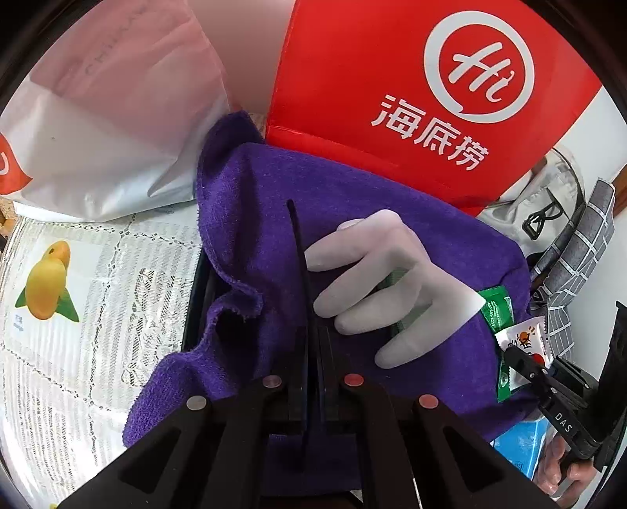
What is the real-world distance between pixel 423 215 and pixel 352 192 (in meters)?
0.069

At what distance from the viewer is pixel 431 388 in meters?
0.151

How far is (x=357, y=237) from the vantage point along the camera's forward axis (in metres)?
0.143

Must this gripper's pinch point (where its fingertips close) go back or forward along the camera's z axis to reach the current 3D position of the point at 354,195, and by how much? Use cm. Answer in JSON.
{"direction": "forward", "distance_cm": 4.2}

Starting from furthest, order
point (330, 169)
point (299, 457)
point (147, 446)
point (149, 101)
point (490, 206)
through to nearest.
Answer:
point (490, 206) → point (330, 169) → point (299, 457) → point (149, 101) → point (147, 446)

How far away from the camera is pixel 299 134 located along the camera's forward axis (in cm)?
14.9

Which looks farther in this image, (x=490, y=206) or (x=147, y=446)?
(x=490, y=206)

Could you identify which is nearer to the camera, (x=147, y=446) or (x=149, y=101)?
(x=147, y=446)

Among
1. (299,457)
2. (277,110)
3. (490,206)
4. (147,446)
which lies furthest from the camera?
(490,206)

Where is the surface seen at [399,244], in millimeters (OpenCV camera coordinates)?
(49, -15, 125)

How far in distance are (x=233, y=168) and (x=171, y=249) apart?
0.067m

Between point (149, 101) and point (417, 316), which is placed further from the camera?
point (417, 316)

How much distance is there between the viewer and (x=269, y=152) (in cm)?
15.0

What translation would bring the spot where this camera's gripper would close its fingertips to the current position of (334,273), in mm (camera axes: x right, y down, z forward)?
(17, -34, 34)

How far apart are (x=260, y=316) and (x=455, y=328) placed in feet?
0.370

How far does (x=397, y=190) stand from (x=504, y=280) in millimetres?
177

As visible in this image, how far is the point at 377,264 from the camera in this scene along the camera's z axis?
0.421 ft

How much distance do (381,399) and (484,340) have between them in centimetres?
19.3

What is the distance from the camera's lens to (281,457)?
4.14 inches

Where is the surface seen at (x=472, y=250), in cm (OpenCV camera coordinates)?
(17.2, -2.3, 21.3)

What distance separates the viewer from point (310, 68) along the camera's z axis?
10.1 centimetres

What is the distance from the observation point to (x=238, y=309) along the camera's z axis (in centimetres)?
11.0

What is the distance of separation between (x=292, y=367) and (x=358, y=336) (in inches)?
3.03

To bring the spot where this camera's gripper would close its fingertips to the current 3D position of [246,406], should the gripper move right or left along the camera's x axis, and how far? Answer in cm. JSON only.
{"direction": "left", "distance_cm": 1.9}

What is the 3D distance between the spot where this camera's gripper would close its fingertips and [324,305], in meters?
0.020

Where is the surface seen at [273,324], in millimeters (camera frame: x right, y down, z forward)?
(-20, 30, 134)

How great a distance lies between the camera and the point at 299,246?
157 mm
